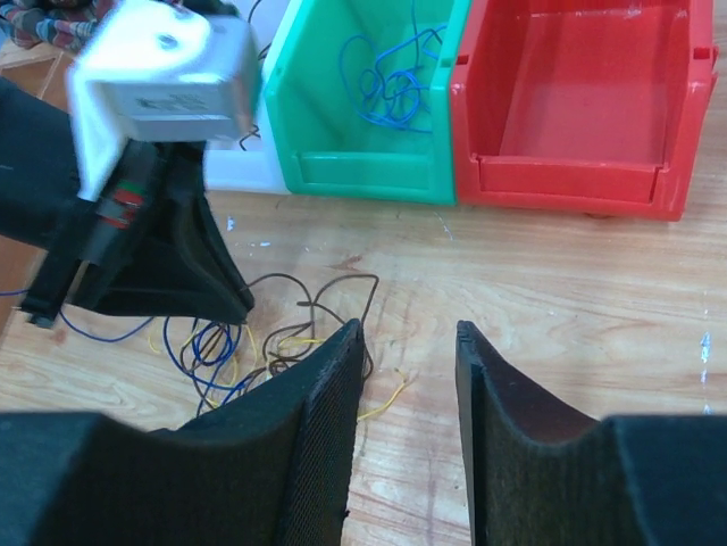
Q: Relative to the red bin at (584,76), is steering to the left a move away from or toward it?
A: away from
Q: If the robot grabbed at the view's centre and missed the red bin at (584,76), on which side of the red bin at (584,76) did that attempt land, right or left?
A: left
